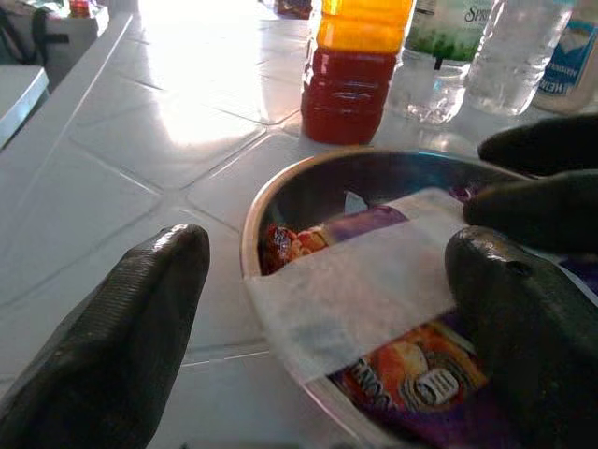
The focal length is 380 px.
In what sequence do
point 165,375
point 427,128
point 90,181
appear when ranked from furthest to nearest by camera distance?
point 427,128, point 90,181, point 165,375

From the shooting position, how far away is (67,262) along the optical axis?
15.7cm

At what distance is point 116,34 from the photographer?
51.4 cm

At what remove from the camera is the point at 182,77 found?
1.277ft

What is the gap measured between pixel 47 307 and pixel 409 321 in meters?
0.127

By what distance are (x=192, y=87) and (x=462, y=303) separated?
1.127ft

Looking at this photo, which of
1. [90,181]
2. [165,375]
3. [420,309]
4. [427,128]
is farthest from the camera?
[427,128]

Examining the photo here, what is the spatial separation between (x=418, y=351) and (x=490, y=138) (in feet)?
0.523

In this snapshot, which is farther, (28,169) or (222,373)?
(28,169)

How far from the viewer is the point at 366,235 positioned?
130 millimetres

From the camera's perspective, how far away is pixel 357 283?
11.2cm

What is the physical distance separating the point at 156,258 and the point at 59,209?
146mm

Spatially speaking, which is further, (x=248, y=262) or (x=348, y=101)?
(x=348, y=101)

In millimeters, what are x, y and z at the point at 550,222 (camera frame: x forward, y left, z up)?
(134, -88, 1)

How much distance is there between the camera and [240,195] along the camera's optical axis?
0.694ft

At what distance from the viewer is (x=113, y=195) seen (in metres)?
0.200

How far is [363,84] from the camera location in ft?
0.846

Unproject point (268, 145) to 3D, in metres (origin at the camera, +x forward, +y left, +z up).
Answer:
(0.273, 0.024, 0.057)

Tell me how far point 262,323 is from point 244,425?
0.030 m

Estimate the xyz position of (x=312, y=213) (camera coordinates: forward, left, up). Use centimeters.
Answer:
(17.1, -0.5, 0.5)

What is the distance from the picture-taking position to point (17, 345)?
12.5 centimetres

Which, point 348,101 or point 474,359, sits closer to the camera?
point 474,359

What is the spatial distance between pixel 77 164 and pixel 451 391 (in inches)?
9.03
